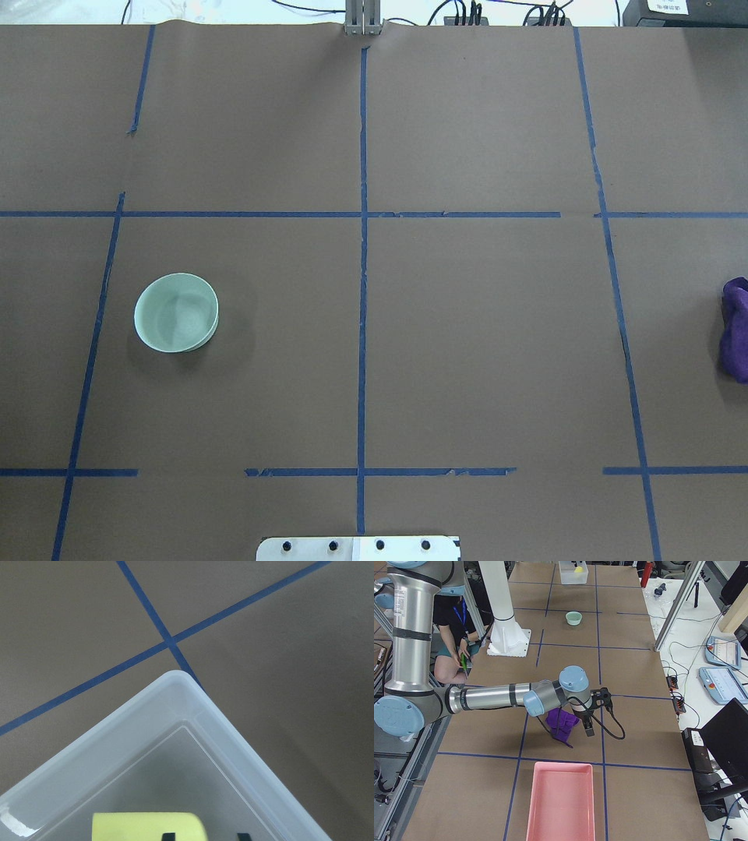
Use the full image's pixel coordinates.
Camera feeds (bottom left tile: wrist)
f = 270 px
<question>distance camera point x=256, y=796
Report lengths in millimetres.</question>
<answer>267</answer>
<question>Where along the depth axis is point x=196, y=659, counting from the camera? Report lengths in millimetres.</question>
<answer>317</answer>
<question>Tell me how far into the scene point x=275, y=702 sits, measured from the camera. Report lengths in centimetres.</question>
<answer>29.7</answer>
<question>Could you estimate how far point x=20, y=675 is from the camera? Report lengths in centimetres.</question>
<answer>32.3</answer>
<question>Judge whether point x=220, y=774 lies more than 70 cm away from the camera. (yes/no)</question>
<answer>no</answer>
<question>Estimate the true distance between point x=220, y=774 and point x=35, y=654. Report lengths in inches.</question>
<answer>10.3</answer>
